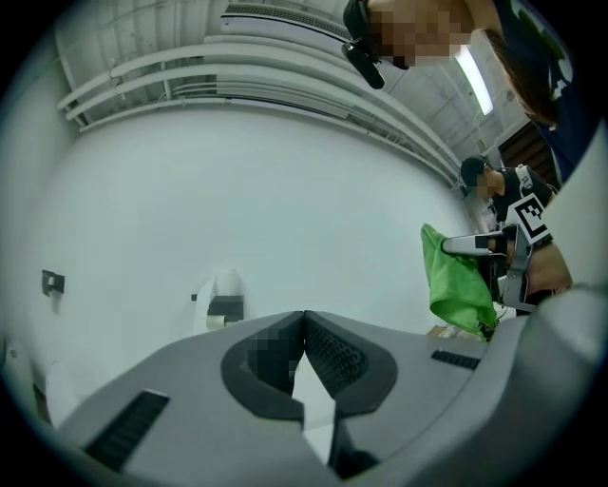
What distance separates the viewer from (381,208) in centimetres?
96.7

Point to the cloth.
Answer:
[457,280]

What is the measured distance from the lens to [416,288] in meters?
0.830

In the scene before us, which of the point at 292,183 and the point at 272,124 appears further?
the point at 272,124

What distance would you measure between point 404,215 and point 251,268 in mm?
1187

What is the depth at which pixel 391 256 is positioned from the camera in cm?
84.8

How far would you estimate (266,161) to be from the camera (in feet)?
2.668

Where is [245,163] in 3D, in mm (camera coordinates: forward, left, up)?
(766, 354, 469)

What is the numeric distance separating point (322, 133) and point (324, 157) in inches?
13.96

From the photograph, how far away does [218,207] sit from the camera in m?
0.636

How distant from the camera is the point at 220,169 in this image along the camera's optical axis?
2.322 ft

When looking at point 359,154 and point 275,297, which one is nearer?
point 275,297

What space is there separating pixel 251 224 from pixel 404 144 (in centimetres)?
205.7

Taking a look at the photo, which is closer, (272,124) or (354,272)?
(354,272)

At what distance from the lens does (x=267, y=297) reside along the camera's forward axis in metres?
0.575

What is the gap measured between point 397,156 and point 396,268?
1475mm

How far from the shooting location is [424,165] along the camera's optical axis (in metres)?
1.713

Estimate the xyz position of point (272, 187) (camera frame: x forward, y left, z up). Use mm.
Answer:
(759, 180, 296)
